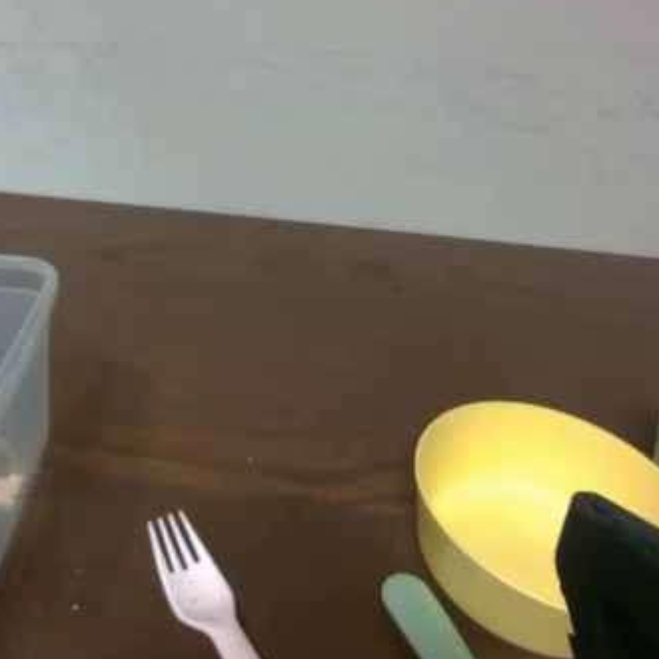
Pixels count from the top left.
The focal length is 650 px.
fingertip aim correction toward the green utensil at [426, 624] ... right 77 mm, down 160 mm
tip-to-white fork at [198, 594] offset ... left 18 mm, down 154 mm, forward 125 mm
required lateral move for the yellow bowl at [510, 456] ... right
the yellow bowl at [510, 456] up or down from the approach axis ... down
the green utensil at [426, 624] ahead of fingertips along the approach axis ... 116 mm
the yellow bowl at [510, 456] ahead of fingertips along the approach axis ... 199 mm
